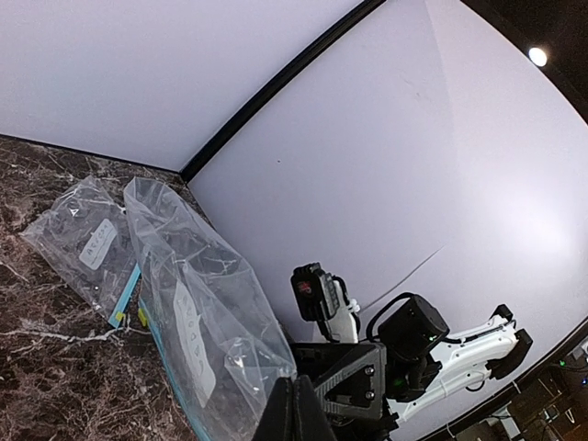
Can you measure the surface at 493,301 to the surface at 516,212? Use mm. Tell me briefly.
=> About 213 mm.
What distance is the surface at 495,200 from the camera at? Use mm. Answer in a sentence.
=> The camera is 616 mm from the surface at 495,200.
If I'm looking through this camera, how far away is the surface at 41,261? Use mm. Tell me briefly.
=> Roughly 328 mm from the viewpoint.
